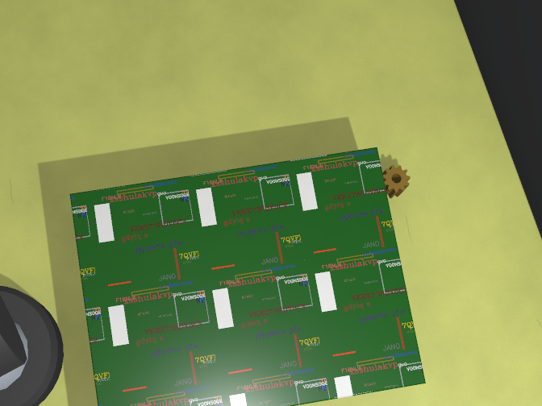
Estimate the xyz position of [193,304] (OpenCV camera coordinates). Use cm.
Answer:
(-5.2, 6.8, 61.1)

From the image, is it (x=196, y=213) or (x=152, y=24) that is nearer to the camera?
(x=196, y=213)

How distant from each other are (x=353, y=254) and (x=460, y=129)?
0.154m

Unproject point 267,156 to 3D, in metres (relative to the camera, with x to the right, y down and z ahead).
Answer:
(-0.003, -0.035, 0.694)

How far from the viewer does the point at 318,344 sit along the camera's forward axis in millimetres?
611

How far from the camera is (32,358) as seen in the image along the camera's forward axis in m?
0.616

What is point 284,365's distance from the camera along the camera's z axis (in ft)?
1.991

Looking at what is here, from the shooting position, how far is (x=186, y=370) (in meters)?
0.601

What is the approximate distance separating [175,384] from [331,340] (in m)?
0.108

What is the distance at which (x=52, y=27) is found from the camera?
70.4cm

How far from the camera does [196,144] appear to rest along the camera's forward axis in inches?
27.26

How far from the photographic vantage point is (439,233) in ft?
2.270

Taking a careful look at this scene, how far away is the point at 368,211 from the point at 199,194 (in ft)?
0.385

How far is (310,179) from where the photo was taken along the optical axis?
635 millimetres

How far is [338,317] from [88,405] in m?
0.190

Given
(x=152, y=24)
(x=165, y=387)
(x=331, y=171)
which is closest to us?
(x=165, y=387)

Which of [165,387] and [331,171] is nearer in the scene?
[165,387]
